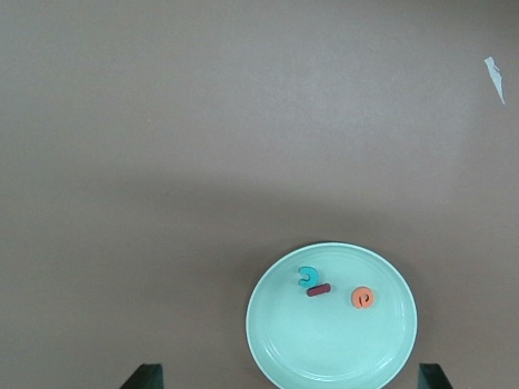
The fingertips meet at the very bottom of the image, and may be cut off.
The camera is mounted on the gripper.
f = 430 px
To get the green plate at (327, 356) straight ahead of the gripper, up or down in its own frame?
Down.
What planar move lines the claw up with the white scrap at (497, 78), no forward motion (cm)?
Right by 21.1 cm and up by 18.3 cm.
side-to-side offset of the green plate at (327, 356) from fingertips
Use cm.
Right by 2.0 cm.
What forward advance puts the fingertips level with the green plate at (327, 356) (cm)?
34.9 cm.
